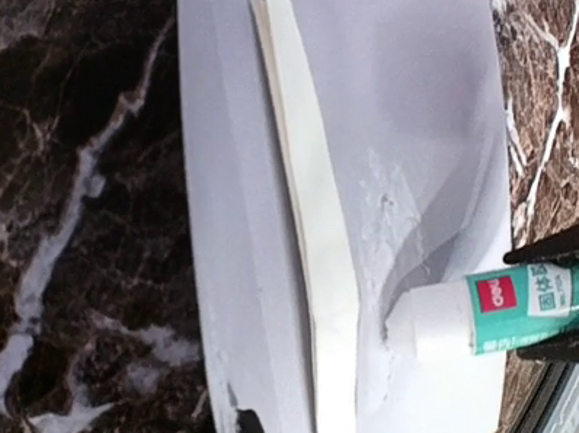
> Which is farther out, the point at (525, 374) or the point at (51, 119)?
point at (525, 374)
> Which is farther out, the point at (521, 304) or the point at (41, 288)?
point at (521, 304)
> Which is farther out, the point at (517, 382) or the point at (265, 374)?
point at (517, 382)
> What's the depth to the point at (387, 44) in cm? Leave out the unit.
12.9
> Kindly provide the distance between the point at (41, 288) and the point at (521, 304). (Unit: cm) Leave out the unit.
11.4
